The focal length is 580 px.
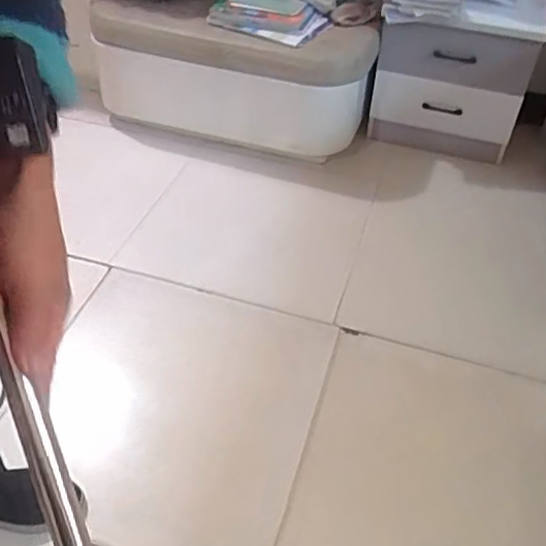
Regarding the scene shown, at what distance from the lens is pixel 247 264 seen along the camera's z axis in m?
1.803

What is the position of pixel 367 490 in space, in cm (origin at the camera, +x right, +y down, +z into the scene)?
(18.4, 41.8, 115.4)

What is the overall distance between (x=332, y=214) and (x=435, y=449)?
2.736 feet

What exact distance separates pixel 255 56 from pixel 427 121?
606mm

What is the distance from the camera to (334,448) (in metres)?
1.211

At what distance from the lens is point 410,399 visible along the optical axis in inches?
52.12

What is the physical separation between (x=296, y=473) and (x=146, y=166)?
3.355 ft

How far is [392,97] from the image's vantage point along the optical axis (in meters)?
1.851

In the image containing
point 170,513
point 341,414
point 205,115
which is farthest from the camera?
point 205,115

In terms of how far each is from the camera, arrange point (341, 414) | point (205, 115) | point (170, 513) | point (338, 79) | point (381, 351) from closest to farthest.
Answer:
point (170, 513), point (341, 414), point (381, 351), point (338, 79), point (205, 115)

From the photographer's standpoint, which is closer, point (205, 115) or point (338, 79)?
point (338, 79)

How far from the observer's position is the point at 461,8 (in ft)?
5.299

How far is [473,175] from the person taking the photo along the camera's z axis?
187.3cm

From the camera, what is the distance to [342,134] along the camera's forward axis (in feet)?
6.150

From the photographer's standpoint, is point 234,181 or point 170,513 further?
point 234,181

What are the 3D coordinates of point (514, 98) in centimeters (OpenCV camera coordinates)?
(73.4, -53.0, 172.6)

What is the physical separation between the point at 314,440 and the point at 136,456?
0.353 meters

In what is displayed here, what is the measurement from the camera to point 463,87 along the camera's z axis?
5.787 ft

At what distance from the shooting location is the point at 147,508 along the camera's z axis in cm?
110.1

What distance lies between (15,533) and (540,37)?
172.0 centimetres

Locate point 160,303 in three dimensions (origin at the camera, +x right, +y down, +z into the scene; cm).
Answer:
(-27.8, 7.5, 145.8)

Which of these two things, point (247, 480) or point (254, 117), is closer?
point (247, 480)

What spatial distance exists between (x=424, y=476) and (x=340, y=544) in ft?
0.717
